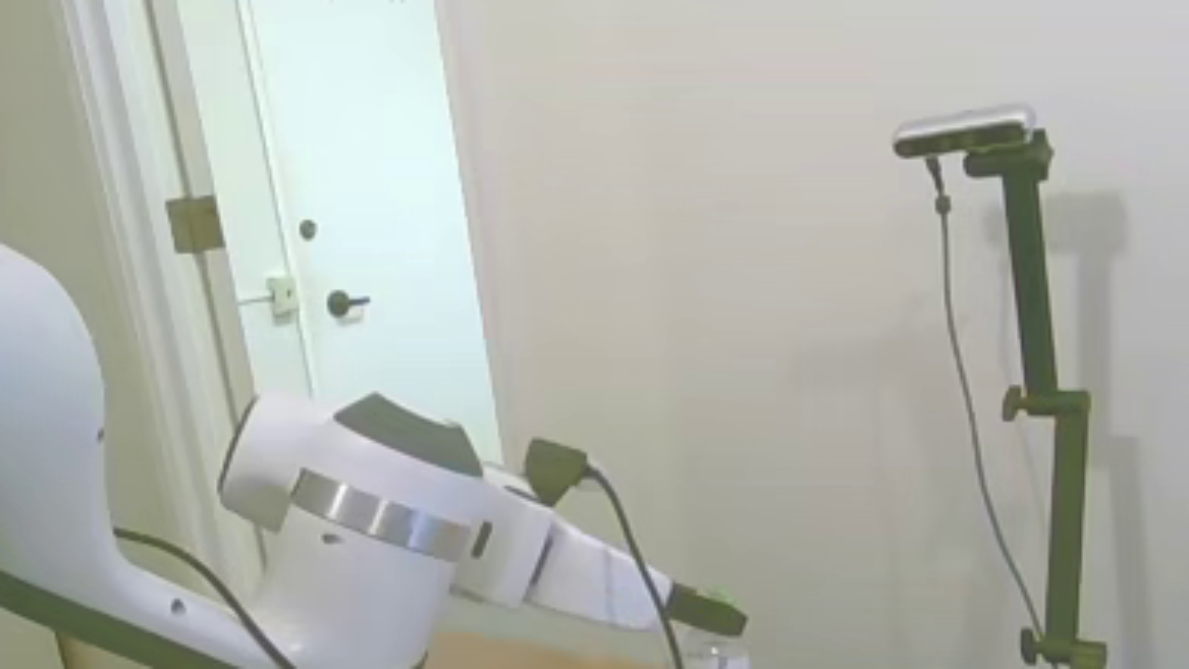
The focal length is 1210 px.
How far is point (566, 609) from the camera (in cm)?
69.2
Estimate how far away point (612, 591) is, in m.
0.696
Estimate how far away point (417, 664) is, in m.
0.639
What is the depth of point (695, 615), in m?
0.800
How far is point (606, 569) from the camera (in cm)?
69.5
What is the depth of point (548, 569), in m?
0.696
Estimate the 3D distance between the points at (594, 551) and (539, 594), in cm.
4.0
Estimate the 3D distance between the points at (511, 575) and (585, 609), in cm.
4.7
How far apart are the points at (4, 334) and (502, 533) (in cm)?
30.7
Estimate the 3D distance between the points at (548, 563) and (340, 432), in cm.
14.7
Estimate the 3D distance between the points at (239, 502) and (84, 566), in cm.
17.4
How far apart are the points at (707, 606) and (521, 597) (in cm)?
16.4
